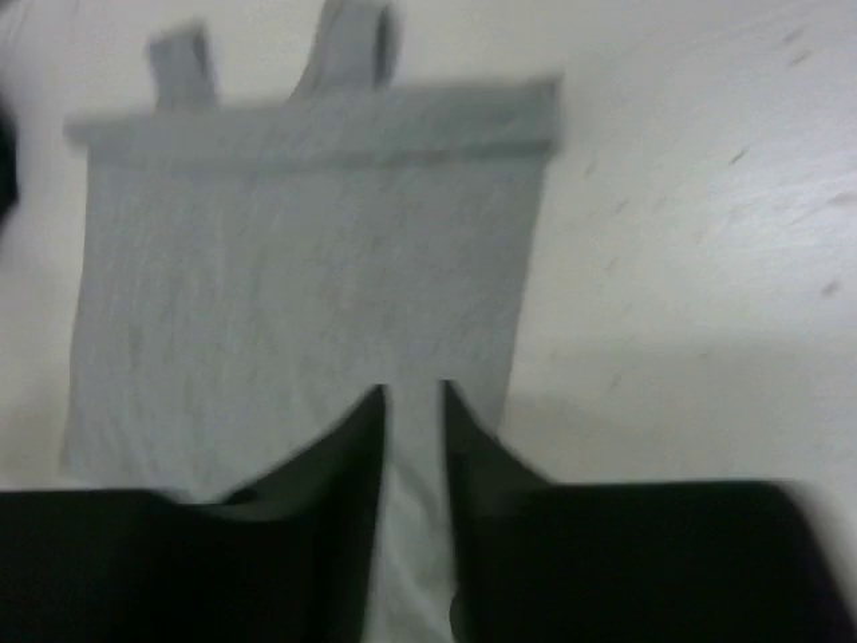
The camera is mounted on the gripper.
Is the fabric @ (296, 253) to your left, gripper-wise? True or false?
True.
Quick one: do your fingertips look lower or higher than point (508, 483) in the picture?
Higher.
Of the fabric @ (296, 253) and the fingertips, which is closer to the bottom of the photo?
The fingertips.
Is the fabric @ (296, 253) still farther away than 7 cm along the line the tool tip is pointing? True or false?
True.
